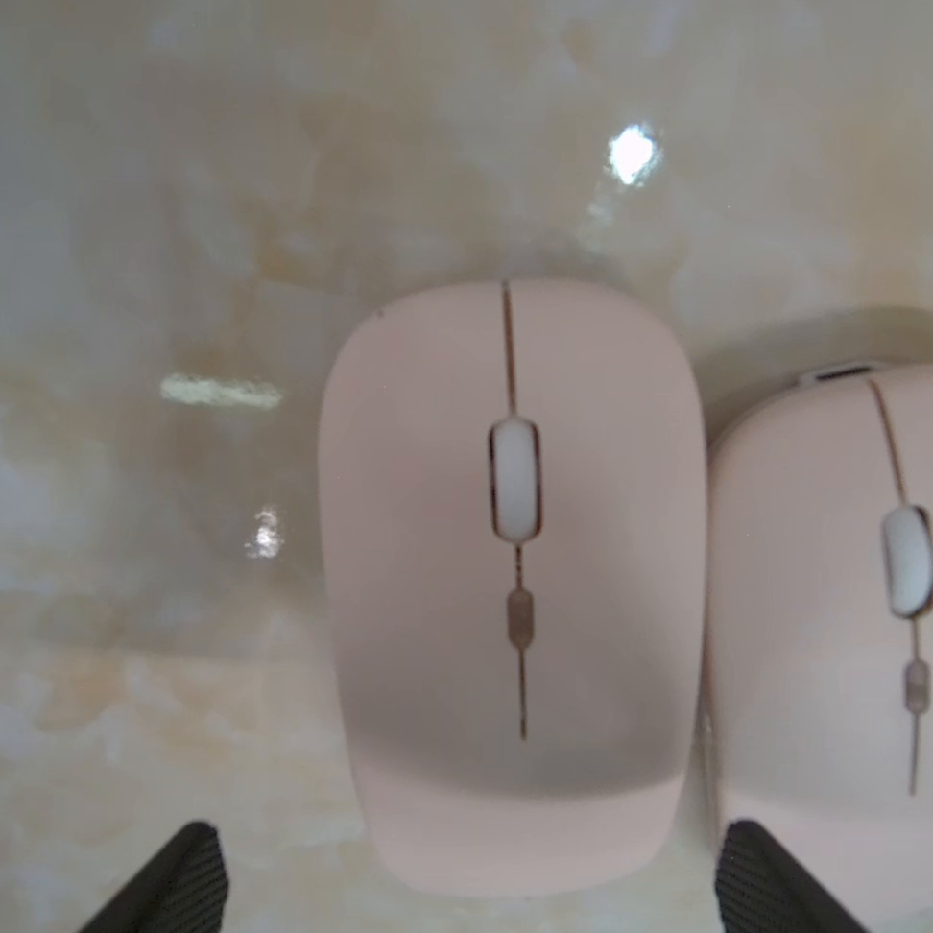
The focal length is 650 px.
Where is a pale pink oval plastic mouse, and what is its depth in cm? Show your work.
Location: (518, 716)
Opposite edges: (502, 283), (533, 893)
Apparent span = sqrt((533 - 502)^2 + (893 - 283)^2) = 611 px
Real span ≈ 9.8 cm
Depth = focal length * real span / apparent span = 650 * 9.8 / 611 = 10.4 cm
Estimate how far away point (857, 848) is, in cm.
11.2
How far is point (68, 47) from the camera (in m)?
0.086
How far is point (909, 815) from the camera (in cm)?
10.9
